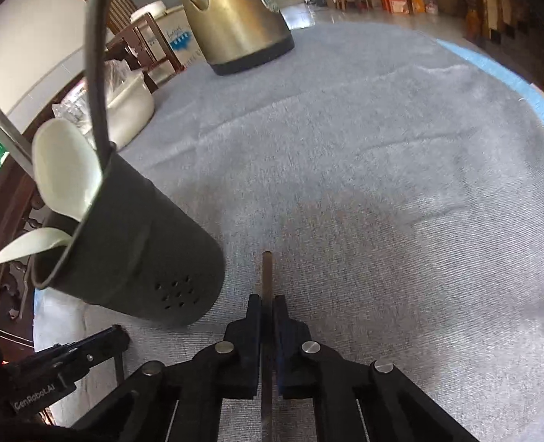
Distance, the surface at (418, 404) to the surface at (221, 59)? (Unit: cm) About 41.5 cm.
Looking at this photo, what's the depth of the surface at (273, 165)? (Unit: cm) About 17.7 cm.
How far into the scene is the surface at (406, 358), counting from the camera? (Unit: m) About 0.085 m.
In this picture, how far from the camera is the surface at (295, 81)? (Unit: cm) About 23.9 cm.
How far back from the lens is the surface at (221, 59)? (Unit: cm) About 29.8 cm.
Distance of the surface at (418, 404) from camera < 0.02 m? No.
